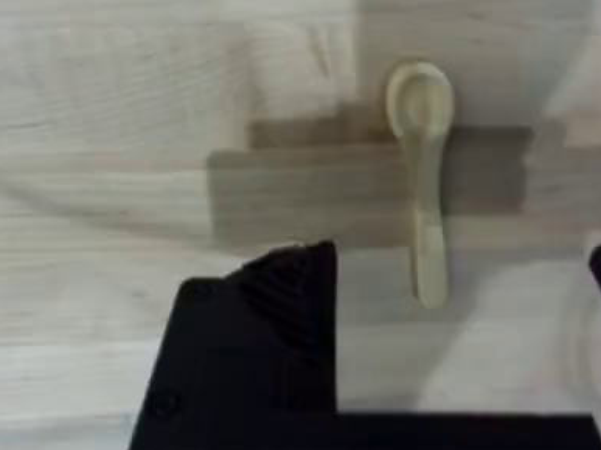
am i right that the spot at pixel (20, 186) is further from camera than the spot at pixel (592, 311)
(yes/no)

no

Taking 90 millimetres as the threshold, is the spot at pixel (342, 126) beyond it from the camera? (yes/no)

yes

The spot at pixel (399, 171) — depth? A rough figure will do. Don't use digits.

two hundred twenty-eight millimetres

